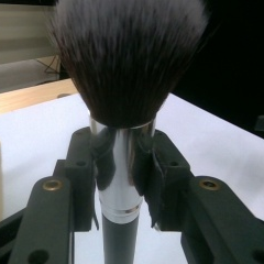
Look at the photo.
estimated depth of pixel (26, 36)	151.5 cm
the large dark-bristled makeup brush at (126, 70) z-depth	6.5 cm
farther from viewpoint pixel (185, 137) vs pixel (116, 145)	pixel (185, 137)
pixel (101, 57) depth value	6.3 cm
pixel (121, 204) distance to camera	9.4 cm
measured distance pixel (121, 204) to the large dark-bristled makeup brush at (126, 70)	5.4 cm
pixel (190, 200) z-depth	7.3 cm
